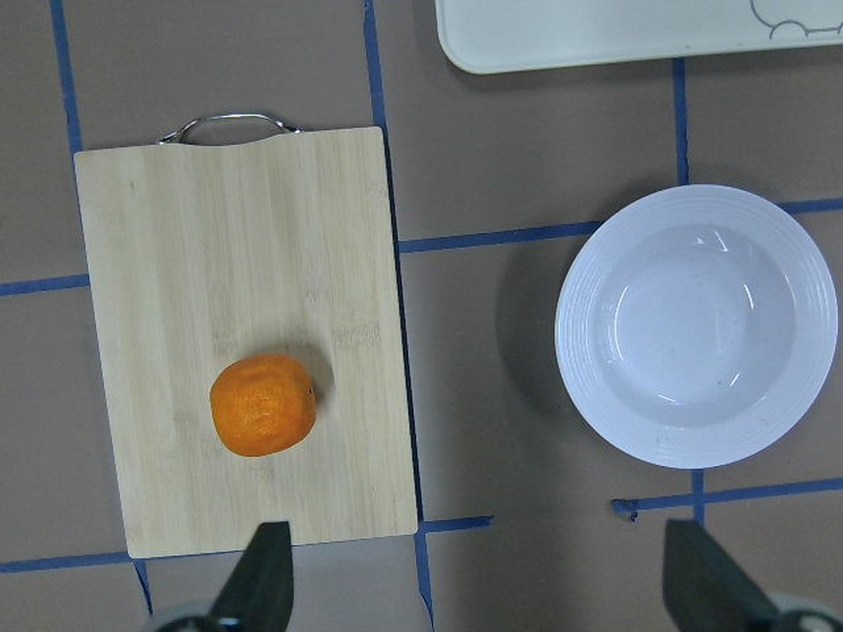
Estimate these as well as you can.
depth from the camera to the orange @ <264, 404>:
17 in
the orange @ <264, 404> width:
3 in
